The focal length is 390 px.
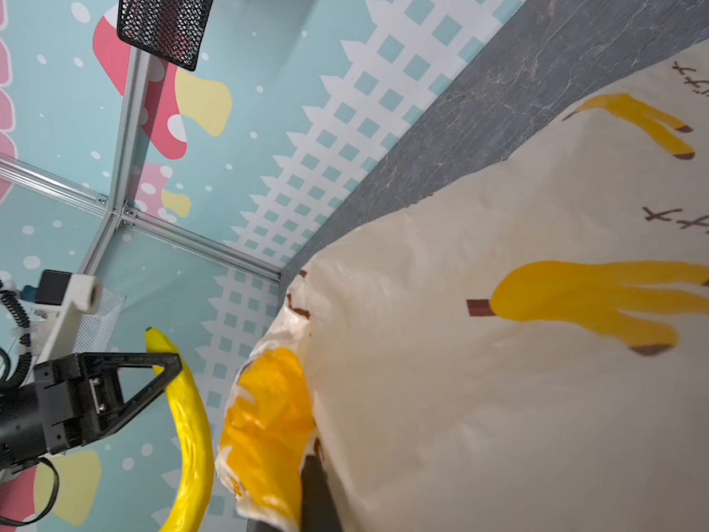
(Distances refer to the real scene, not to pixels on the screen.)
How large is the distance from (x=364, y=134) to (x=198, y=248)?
48.7 centimetres

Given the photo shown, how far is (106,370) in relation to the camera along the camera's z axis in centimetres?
29.4

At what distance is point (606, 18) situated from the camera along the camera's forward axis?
0.395 meters

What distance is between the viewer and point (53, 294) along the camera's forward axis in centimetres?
30.7

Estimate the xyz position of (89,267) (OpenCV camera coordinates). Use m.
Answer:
(-0.550, 0.004, 0.728)

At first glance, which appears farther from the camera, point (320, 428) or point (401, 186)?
point (401, 186)

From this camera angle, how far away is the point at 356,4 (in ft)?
1.755

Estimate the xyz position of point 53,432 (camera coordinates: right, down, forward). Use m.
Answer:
(-0.224, 0.116, 0.257)

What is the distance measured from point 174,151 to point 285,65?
287 mm

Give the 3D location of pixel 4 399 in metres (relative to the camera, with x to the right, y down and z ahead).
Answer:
(-0.281, 0.101, 0.273)

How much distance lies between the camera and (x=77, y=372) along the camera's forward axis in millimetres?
273

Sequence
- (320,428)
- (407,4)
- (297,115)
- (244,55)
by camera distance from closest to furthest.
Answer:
(320,428) < (407,4) < (244,55) < (297,115)

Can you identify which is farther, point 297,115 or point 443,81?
point 297,115

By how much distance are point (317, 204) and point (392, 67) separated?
0.311m

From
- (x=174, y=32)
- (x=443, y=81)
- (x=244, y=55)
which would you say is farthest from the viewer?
(x=443, y=81)

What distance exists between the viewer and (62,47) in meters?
0.560

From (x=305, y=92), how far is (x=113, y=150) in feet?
1.340

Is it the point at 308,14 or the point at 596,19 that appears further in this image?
the point at 308,14

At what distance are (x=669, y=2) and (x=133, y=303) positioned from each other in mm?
890

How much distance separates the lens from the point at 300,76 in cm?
61.1

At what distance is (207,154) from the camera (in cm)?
72.5

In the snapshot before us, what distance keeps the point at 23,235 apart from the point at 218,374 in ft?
1.573

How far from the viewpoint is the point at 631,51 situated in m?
0.363
